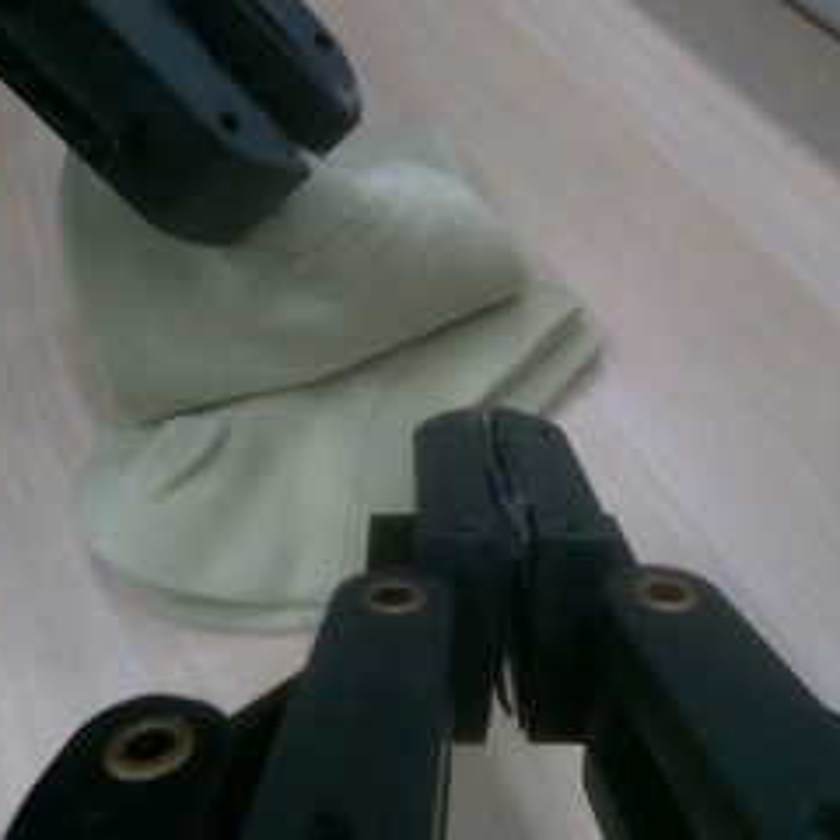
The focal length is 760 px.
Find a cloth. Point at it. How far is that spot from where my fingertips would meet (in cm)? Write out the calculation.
Where the fingertips would meet: at (471, 464), depth ~ 11.2 cm
Cloth: at (236, 488), depth ~ 14.7 cm
Ahead = object depth - fingertip depth = 14.7 - 11.2 = 3.5 cm
Right of the fingertips ~ -4.3 cm
Down from the fingertips ~ 0.7 cm
Total distance = sqrt(ahead**2 + right**2 + down**2) = sqrt(3.5**2 + (-4.3)**2 + 0.7**2) = 5.6 cm
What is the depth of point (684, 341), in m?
0.152
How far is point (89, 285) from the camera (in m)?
0.138
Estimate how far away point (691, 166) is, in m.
0.175
